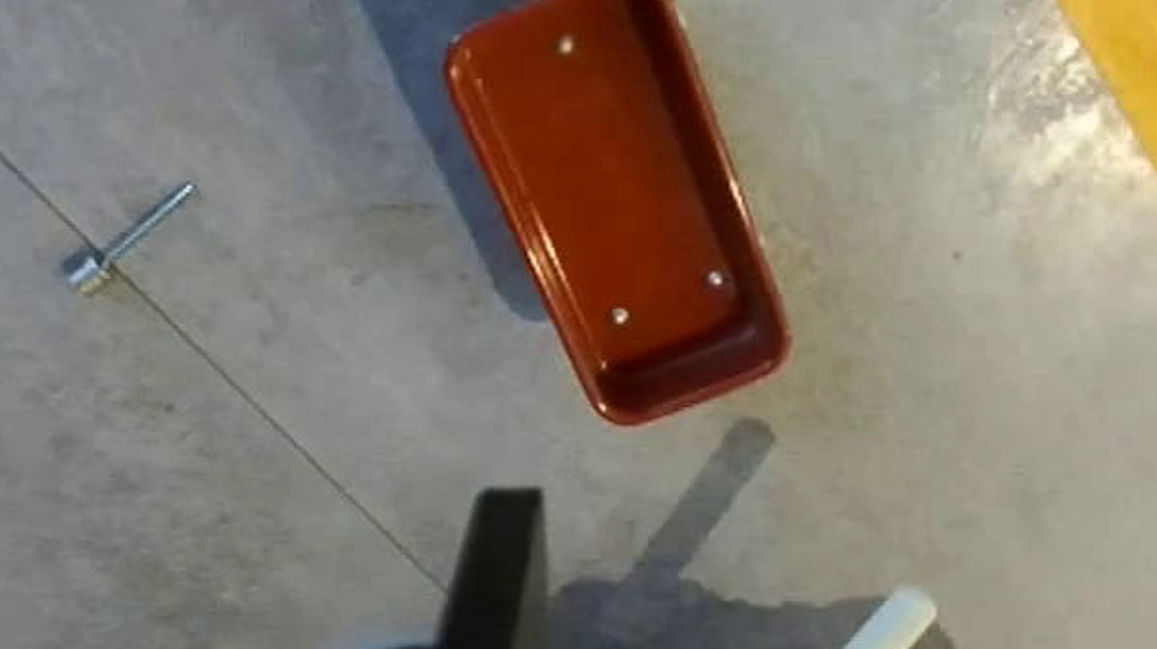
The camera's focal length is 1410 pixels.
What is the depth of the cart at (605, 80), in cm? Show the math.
Physical size: about 5.4 cm
Edge pixels: (463, 131), (693, 49)
Apparent size = sqrt((693 - 463)^2 + (131 - 49)^2) = 244 px
Depth = focal length * physical size / apparent size = 1410 * 5.4 / 244 = 31.2 cm
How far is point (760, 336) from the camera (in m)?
0.349
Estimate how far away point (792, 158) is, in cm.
34.9
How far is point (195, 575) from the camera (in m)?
0.391
